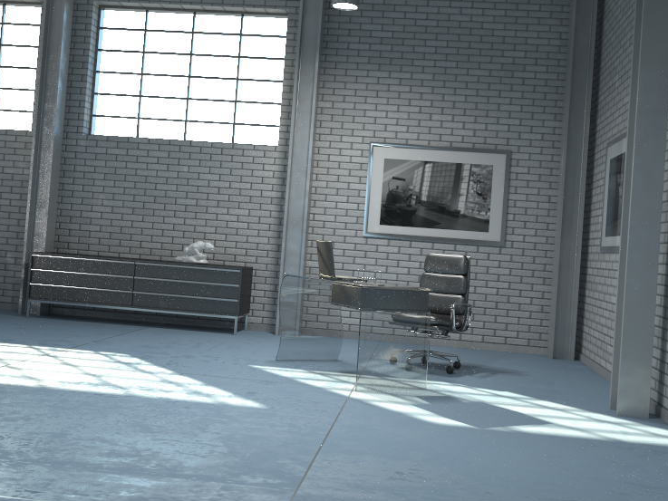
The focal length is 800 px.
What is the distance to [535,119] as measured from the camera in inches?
329

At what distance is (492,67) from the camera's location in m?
8.42

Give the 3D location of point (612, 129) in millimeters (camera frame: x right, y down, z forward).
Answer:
(2563, -1119, 7320)

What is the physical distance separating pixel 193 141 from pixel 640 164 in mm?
5069

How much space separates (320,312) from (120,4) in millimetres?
4567

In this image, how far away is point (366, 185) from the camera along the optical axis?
28.1 feet

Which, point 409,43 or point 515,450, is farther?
point 409,43

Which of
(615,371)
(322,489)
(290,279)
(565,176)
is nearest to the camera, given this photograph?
(322,489)

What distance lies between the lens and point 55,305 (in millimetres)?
8977

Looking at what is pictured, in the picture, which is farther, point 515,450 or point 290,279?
point 290,279

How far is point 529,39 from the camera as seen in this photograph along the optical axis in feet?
27.5

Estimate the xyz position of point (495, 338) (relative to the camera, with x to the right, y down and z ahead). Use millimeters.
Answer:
(1690, 919, 8408)

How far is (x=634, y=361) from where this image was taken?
17.2 ft

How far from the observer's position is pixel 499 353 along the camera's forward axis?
818 centimetres

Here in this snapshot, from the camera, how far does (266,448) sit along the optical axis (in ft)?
12.6

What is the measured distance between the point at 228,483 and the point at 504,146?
5.97 meters

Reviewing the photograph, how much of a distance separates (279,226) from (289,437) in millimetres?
4774

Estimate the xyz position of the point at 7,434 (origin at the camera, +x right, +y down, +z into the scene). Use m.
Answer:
(-1.50, 0.85, 3.76)

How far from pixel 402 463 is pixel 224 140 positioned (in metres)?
5.89

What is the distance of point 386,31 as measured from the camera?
28.1 ft

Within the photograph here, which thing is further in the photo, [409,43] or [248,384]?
[409,43]

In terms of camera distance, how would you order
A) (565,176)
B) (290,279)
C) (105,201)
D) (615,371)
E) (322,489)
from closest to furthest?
(322,489) → (615,371) → (290,279) → (565,176) → (105,201)

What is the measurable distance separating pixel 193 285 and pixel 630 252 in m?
4.55
